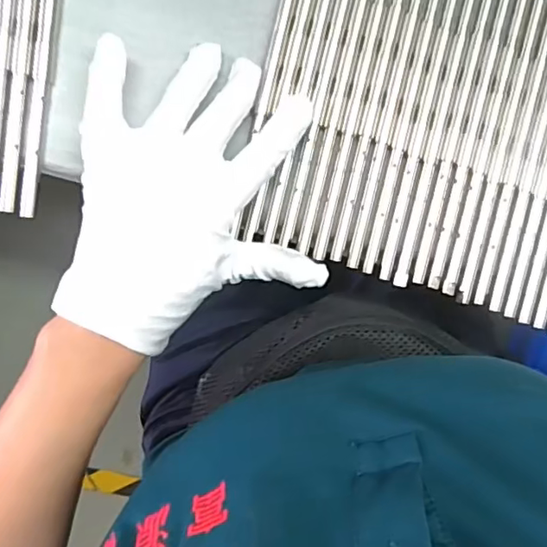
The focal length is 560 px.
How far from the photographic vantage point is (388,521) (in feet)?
0.611

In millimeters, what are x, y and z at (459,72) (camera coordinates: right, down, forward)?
(107, -115, 317)

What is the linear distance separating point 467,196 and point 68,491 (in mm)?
272

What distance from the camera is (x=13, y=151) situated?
1.020 ft

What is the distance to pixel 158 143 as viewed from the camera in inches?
11.77

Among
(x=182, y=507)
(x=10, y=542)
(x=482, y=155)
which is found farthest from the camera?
(x=482, y=155)

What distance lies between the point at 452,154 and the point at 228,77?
0.133 meters

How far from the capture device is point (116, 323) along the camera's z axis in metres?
0.288

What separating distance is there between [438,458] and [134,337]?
159 millimetres

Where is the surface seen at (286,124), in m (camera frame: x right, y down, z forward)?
(0.008, -0.082, 0.310)

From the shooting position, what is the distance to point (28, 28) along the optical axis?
307 mm

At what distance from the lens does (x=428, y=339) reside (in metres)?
0.384

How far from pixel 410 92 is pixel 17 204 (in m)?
0.224

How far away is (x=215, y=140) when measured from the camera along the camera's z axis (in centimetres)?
30.3

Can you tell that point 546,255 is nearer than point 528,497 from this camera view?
No

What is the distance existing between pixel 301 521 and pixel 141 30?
0.860 feet

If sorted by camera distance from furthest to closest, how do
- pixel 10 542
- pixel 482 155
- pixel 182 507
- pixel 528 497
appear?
pixel 482 155
pixel 10 542
pixel 182 507
pixel 528 497

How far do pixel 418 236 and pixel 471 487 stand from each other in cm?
15.7

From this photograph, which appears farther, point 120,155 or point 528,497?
point 120,155

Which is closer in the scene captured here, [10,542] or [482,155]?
[10,542]

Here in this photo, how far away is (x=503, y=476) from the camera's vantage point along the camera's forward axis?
200 mm

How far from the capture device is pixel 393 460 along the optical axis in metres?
0.214

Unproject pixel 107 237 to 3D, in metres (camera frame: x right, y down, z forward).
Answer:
(-0.083, -0.018, 0.296)
